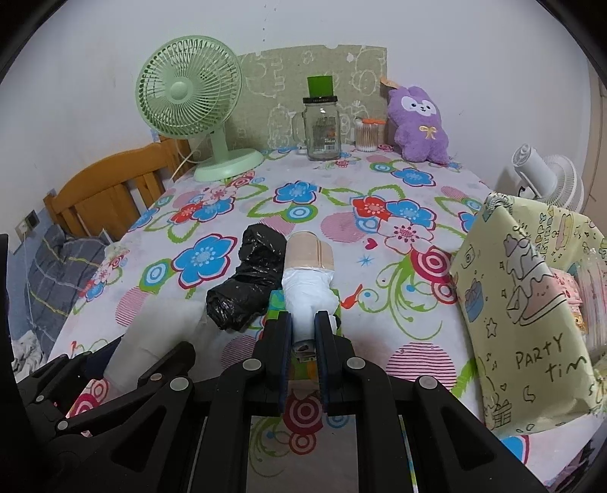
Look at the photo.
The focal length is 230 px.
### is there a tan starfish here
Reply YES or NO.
NO

### distance camera the purple plush toy located at <419, 123>
399 mm

### In three-dimensional space, how far apart are the spot at <177, 235> and the spot at <431, 258>?
333 mm

### what's the real distance the spot at <334, 80> to the spot at <416, 84>
221 mm

### Is the black plastic bag roll located at <250, 281> more distant from the camera than 400 mm? Reply YES or NO.
NO

